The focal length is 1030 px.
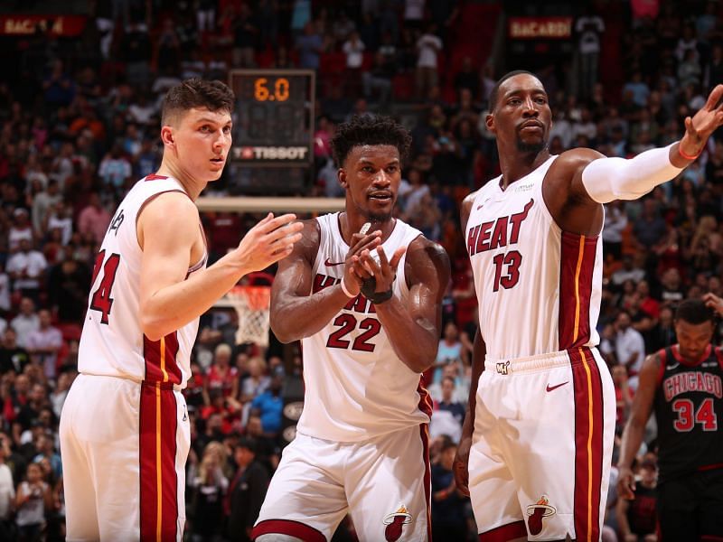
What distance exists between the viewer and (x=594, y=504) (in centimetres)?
466

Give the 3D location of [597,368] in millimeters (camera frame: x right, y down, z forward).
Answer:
(1100, 452, 4785)

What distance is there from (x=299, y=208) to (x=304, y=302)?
21.9 ft

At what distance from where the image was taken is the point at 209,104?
483 centimetres

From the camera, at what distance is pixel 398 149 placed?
17.2ft

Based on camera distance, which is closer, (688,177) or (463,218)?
(463,218)

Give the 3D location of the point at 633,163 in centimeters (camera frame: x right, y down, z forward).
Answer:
(114, -46, 433)

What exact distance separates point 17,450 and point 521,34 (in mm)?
14596

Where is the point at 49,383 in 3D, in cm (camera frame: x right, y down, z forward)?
(-429, 154, 1411)

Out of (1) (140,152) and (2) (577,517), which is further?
(1) (140,152)

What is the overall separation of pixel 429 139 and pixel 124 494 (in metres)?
14.1

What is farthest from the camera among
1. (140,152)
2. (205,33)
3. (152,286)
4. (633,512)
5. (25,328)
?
(205,33)

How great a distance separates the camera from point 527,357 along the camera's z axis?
482 cm

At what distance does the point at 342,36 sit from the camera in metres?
21.2

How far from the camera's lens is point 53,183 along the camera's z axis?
1761cm

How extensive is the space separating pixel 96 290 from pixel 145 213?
1.48 feet

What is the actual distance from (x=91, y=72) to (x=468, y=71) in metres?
7.65

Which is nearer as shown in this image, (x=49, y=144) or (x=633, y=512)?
(x=633, y=512)

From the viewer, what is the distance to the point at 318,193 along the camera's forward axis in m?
16.2

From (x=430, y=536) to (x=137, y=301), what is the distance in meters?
1.83

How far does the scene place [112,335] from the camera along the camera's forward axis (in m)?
4.56

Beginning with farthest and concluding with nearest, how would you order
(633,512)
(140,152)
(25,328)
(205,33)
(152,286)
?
(205,33) > (140,152) > (25,328) > (633,512) > (152,286)

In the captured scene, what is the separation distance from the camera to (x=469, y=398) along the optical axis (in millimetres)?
5410
